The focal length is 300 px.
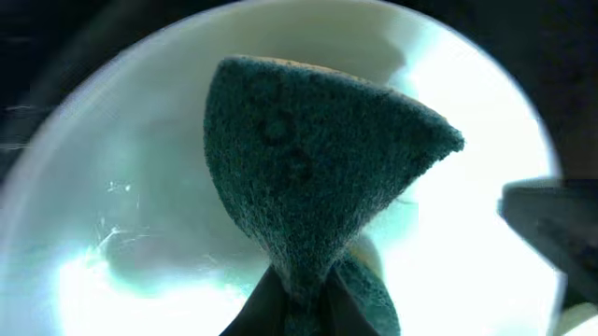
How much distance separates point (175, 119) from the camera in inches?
3.95

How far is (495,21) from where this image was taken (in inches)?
4.80

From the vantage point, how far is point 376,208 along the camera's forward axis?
78mm

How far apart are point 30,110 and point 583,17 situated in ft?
0.701

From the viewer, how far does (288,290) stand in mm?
77

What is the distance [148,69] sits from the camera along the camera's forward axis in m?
0.092

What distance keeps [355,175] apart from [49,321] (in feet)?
0.363

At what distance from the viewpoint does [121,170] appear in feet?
0.331

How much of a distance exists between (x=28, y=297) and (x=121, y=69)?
0.078 m

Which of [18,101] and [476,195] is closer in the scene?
[18,101]

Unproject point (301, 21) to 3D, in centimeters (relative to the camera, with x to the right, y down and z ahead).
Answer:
(0.0, -4.8, 9.8)

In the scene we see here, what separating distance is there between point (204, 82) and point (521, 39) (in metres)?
0.130

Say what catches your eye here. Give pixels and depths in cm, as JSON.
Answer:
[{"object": "sponge", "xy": [308, 177], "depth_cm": 7.5}]

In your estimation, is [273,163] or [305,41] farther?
[305,41]

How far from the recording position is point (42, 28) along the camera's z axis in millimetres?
87

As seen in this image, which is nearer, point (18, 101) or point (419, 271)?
point (18, 101)

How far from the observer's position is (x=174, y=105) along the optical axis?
0.323 ft

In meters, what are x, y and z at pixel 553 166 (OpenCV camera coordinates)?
(0.118, -0.001, 0.140)
